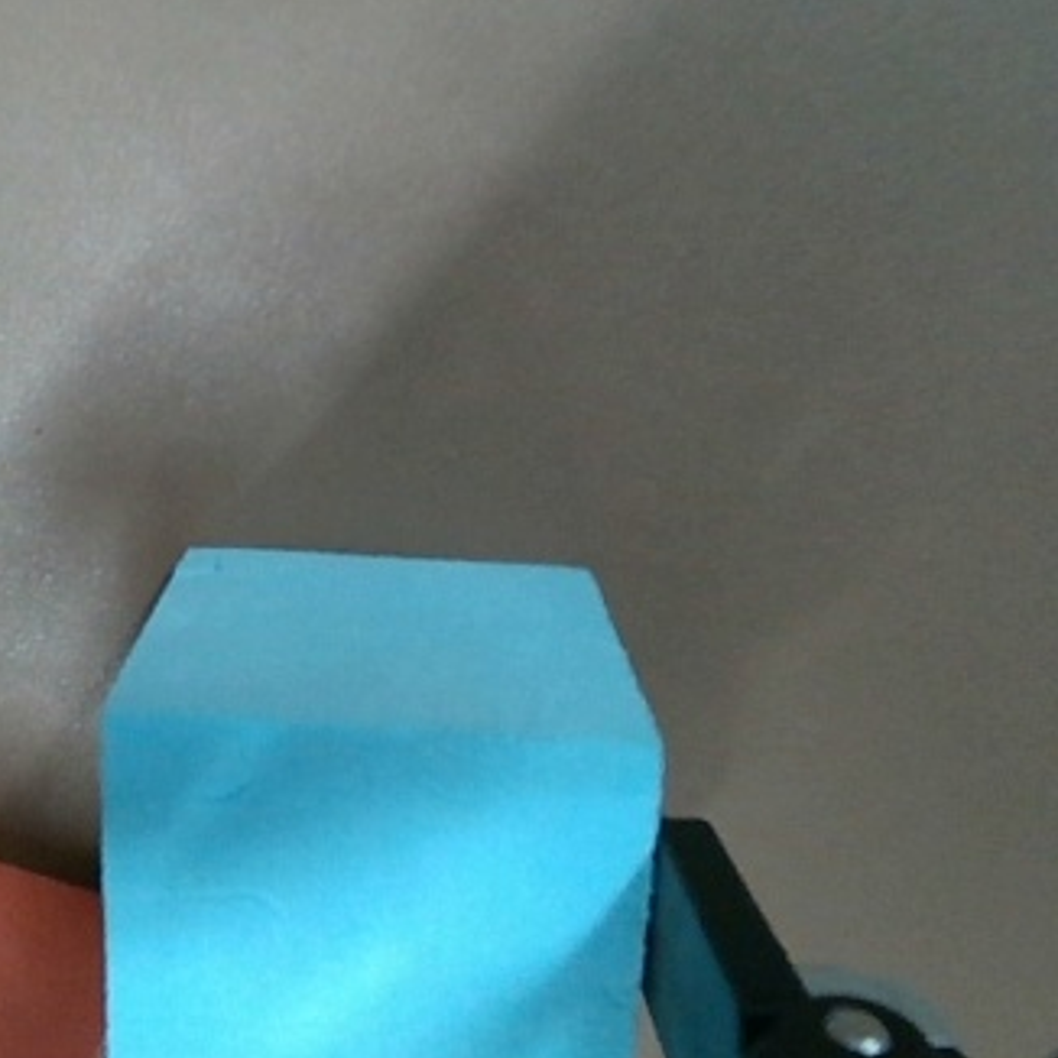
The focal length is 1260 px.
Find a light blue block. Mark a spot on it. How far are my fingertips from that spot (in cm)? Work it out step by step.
Where the fingertips would meet: at (275, 882), depth: about 16.4 cm
Light blue block: at (384, 767), depth: about 13.6 cm
Ahead = object depth - fingertip depth = 13.6 - 16.4 = -2.8 cm
Right of the fingertips: about 1.4 cm
Down from the fingertips: about -2.3 cm
Total distance = sqrt(ahead^2 + right^2 + down^2) = sqrt((-2.8)^2 + 1.4^2 + (-2.3)^2) = 3.9 cm
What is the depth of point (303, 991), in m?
0.14
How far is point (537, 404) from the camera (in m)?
0.19
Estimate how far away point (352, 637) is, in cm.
15.9
